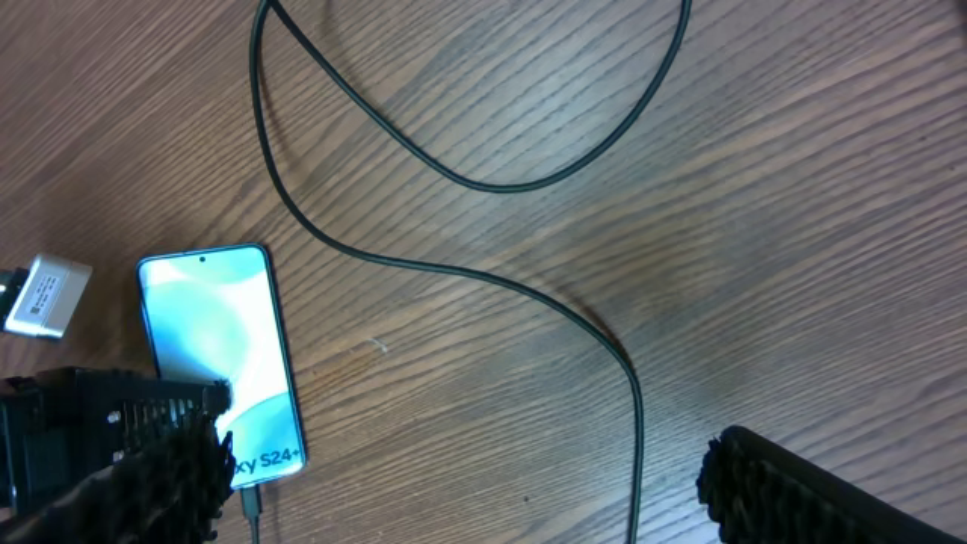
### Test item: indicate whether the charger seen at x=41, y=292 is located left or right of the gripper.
Left

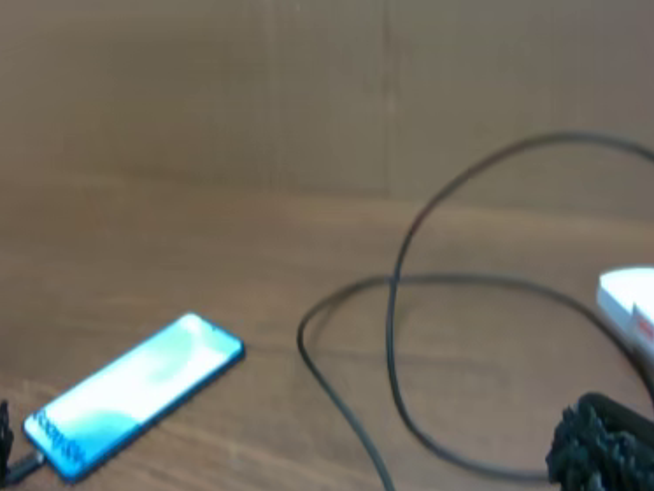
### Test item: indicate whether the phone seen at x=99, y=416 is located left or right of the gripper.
Left

